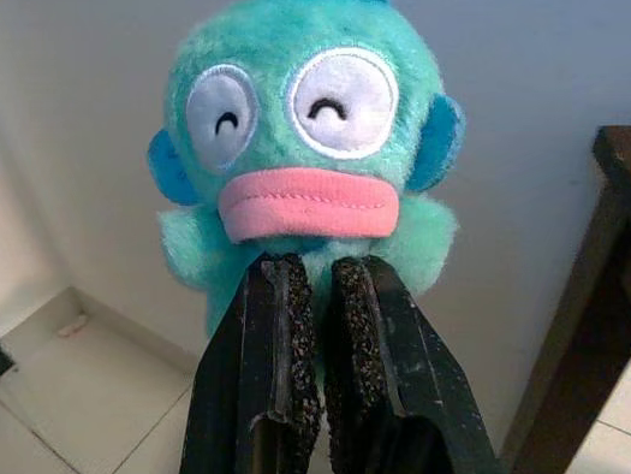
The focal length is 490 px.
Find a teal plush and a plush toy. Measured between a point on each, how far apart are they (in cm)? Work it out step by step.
Teal plush: at (310, 9), depth ≈ 10.5 cm
Plush toy: at (314, 124), depth ≈ 9.7 cm
Difference across the image ≈ 2.6 cm
Depth difference = 10.5 - 9.7 = 0.8 cm
Total distance = √(difference across the image² + depth difference²) = √(2.6² + 0.8²) = 2.7 cm
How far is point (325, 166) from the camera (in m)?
0.097
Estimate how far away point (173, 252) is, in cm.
10.8
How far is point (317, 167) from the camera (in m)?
0.097
